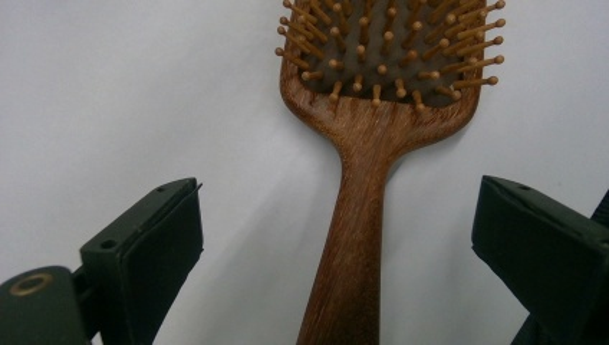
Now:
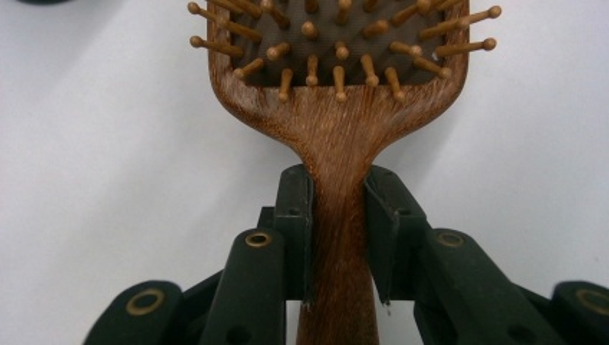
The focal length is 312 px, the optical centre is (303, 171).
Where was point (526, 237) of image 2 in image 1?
[497, 159]
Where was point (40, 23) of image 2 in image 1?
out of view
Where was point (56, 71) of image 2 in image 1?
out of view
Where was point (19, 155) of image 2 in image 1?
[39, 47]
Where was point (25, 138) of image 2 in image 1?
[46, 33]
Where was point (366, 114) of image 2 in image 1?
moved
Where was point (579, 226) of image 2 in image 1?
[547, 154]
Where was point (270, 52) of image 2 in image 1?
moved
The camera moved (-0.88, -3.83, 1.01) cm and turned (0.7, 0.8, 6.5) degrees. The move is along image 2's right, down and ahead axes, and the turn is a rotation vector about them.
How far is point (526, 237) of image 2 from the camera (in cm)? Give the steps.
Same point in image 1: (497, 159)
Lens distortion: small
Without the rotation = (497, 159) rotated by (-0.7, -0.8, -6.5) degrees = (489, 141)
Disparity in y = 141 - 237 = -96 px
Pixels from centre = 141 - 171 = -30 px
Depth = (focal length * move down - pixels from centre * move ahead) / disparity = (312 * (-3.83) - (-30) * 1.01) / (-96) = (-1194.96 - (-30.3)) / (-96) = -1164.66 / (-96) = 12.1 cm
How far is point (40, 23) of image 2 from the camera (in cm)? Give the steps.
Same point in image 1: out of view, so can't triangulate
Estimated depth: about 16.4 cm
